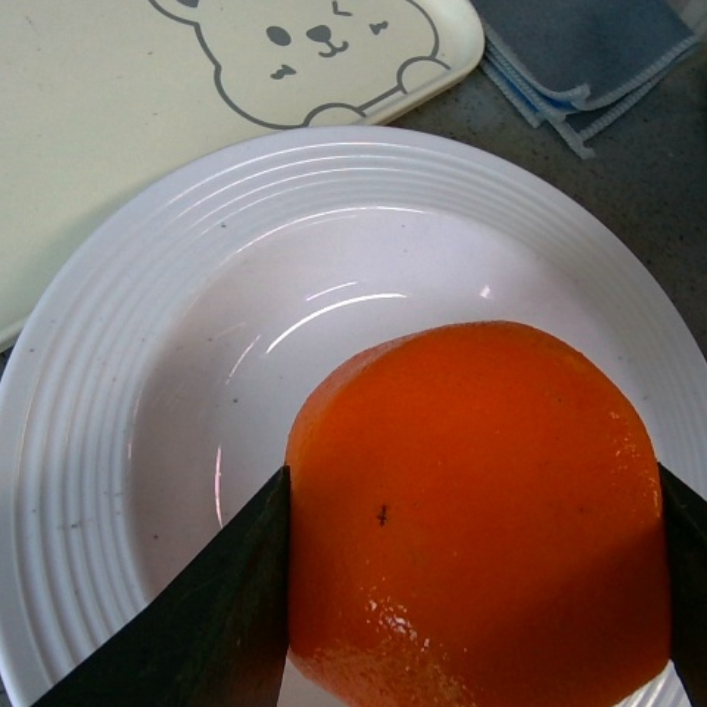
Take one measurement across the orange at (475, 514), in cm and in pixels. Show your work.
Physical size ≈ 5.5 cm
Endpoints: (291, 518), (660, 511)
Apparent size = √((660 - 291)² + (518 - 511)²) = 369 px
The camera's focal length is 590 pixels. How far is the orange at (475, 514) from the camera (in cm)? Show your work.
Depth = focal length · physical size / apparent size = 590 · 5.5 / 369 = 8.8 cm
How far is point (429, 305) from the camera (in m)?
0.21
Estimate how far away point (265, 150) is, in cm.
17.8
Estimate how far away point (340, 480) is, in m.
0.09
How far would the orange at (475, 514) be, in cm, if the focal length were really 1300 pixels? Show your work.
Depth = focal length · physical size / apparent size = 1300 · 5.5 / 369 = 19.4 cm
